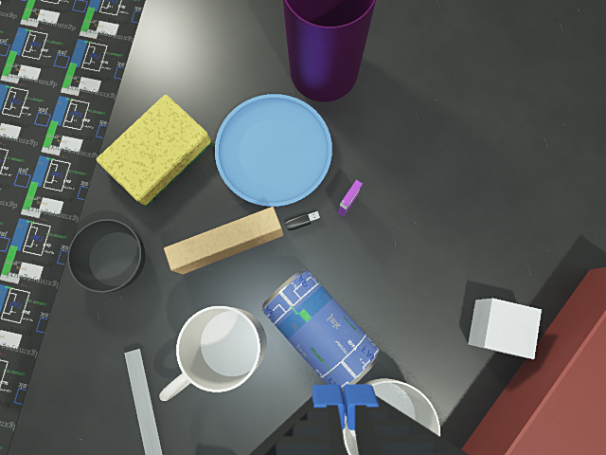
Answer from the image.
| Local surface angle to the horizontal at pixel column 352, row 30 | 89 degrees |
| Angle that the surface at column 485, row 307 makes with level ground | 90 degrees |
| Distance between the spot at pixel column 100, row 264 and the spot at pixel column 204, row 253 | 139 millimeters |
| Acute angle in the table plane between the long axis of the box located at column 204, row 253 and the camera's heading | 72 degrees |
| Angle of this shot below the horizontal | 80 degrees |
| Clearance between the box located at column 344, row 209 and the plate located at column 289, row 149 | 35 millimeters |
